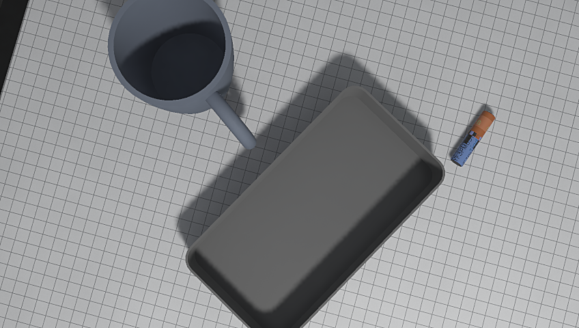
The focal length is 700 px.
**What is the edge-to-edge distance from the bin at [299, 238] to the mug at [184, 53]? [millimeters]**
17 millimetres

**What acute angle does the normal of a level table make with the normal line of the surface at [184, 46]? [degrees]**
0 degrees

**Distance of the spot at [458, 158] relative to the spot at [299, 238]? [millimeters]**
130 millimetres

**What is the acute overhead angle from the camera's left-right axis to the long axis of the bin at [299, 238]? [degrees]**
46 degrees

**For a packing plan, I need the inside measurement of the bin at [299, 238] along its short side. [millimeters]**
90 millimetres

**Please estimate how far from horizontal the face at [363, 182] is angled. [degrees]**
0 degrees

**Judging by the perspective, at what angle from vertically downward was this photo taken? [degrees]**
3 degrees

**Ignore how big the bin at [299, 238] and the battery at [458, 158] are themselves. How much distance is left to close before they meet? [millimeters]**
14 millimetres

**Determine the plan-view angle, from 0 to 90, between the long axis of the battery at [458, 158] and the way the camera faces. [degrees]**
38 degrees

